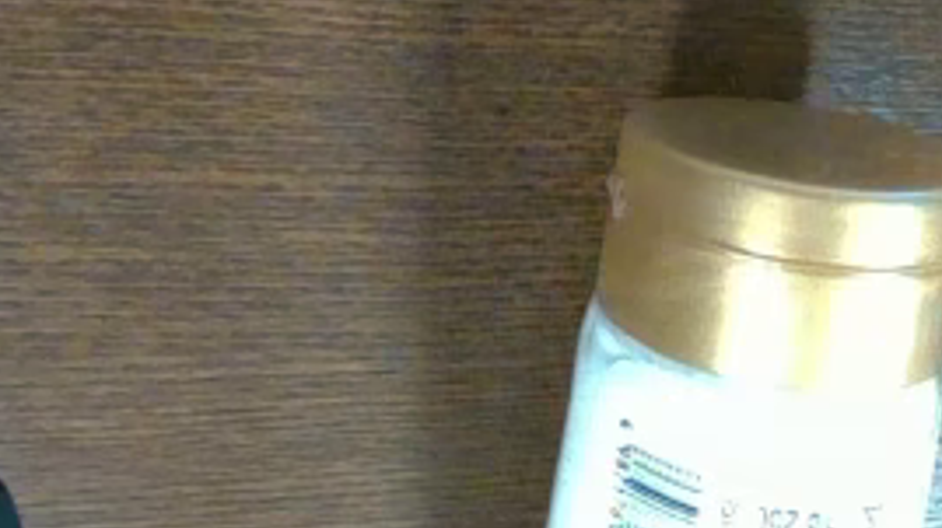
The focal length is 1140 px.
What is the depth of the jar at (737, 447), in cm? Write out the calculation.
Physical span ≈ 4.7 cm
Edge pixels: (568, 420), (928, 478)
Span in pixels = √((928 − 568)² + (478 − 420)²) = 365 px
Distance = focal length × physical span ÷ span in pixels = 1140 × 4.7 ÷ 365 = 14.7 cm
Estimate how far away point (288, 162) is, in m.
0.163
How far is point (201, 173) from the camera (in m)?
0.160
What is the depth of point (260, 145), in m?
0.161
